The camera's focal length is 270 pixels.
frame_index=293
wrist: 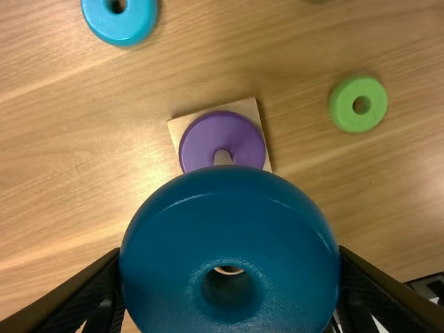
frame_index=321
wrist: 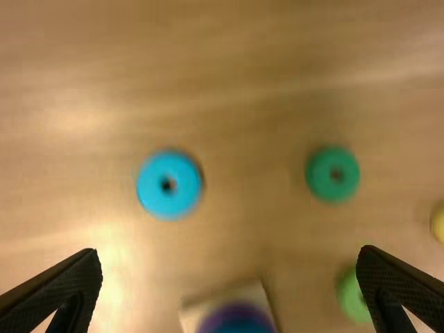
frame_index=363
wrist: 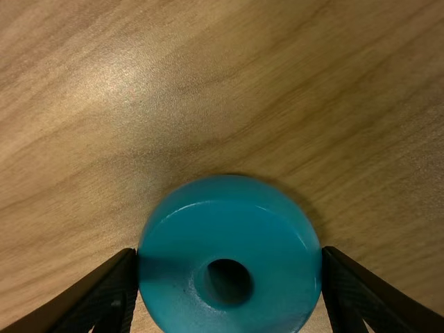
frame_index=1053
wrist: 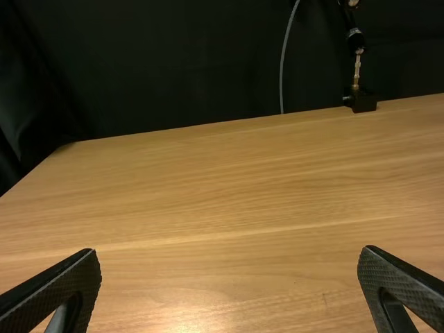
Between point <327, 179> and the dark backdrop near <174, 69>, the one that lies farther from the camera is the dark backdrop near <174, 69>.
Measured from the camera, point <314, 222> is 31 centimeters away.
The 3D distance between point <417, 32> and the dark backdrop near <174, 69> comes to 55 centimeters.
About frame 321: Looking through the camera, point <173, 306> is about 27 centimeters away.
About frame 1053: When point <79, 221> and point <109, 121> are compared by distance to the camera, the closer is point <79, 221>.
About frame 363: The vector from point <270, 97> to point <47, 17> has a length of 8 centimeters.
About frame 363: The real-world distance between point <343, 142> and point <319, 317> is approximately 7 centimeters.
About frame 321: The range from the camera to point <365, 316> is 27 centimeters.
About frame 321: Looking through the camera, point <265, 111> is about 29 centimeters away.
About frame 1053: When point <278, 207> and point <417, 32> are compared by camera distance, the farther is point <417, 32>.
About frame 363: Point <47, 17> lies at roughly 9 centimeters from the camera.
